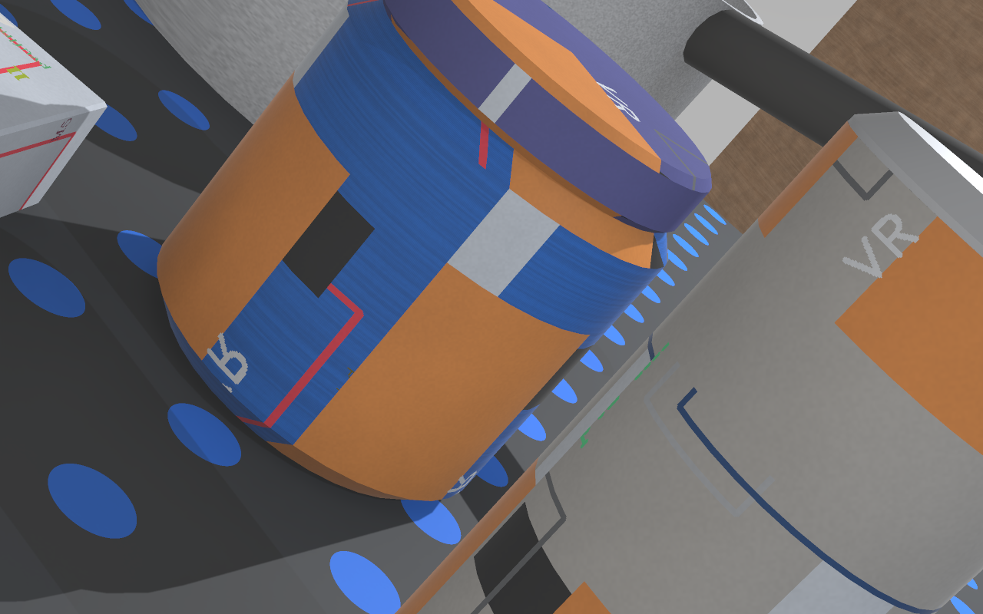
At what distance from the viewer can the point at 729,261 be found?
0.640 ft

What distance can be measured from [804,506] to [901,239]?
0.111ft

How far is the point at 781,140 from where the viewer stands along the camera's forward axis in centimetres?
554.1

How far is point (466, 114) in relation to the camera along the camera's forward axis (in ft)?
0.920

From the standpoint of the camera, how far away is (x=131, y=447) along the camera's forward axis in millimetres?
271

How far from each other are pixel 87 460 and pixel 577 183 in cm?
10.3

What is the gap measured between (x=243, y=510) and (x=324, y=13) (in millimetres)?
200

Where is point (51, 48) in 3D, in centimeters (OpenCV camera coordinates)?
(-11.5, -6.8, 39.1)

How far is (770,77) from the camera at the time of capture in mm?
447

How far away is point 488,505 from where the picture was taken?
35.4cm

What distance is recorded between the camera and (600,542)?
190 millimetres

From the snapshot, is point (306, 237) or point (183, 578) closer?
point (183, 578)

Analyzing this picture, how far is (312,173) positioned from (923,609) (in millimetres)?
150

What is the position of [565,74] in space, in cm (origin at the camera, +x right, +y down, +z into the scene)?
(1.4, -4.5, 29.0)

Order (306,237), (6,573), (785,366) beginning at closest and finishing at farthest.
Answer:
(785,366) → (6,573) → (306,237)

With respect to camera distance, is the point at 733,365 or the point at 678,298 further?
the point at 678,298

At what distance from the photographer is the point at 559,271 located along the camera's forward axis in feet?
0.947

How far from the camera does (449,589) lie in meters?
0.208

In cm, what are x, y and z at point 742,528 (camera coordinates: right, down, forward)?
(3.0, 2.7, 18.1)

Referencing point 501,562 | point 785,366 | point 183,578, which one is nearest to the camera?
point 785,366

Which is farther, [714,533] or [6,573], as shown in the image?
[6,573]

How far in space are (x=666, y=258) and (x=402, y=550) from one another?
0.083 metres

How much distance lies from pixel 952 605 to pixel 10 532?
0.416 meters
